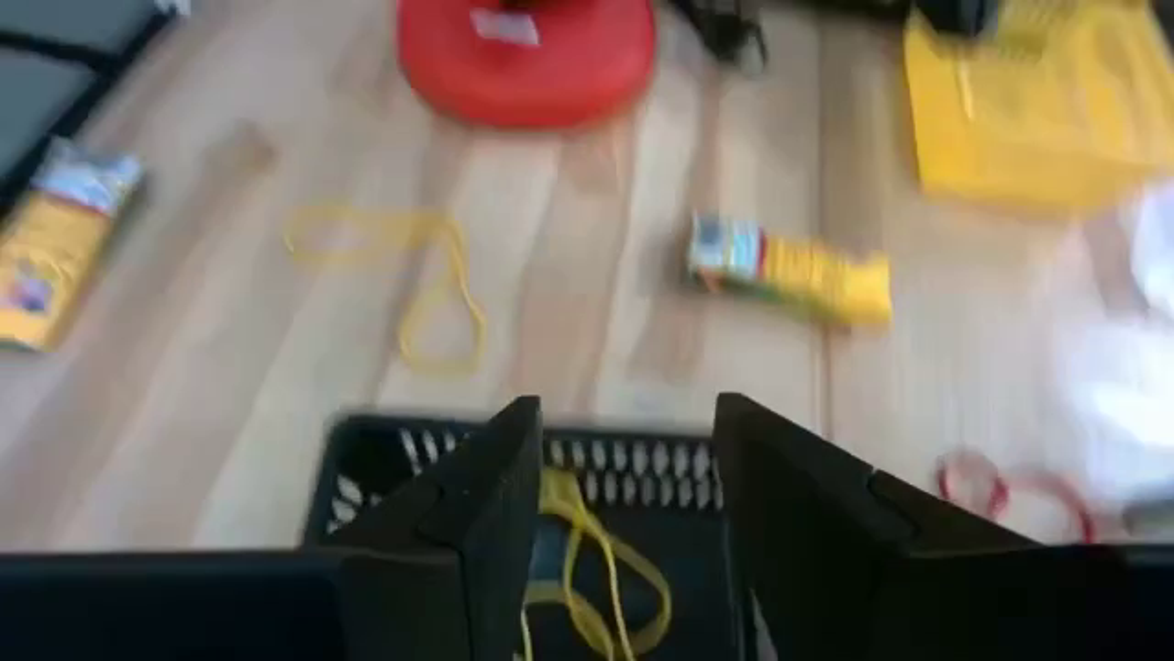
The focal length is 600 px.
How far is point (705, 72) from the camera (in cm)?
35.6
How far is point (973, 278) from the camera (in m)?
0.30
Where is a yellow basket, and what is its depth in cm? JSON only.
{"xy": [1041, 101], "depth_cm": 36.2}
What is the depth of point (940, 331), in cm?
28.1
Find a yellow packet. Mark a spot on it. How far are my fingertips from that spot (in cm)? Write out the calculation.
Where the fingertips would meet: pixel (642, 428), depth ≈ 10.9 cm
Yellow packet: pixel (743, 259), depth ≈ 26.8 cm
Forward = object depth - fingertip depth = 26.8 - 10.9 = 15.9 cm
Right of the fingertips ≈ 6.1 cm
Down from the fingertips ≈ -4.8 cm
Total distance = √(forward² + right² + down²) = √(15.9² + 6.1² + (-4.8)²) = 17.7 cm
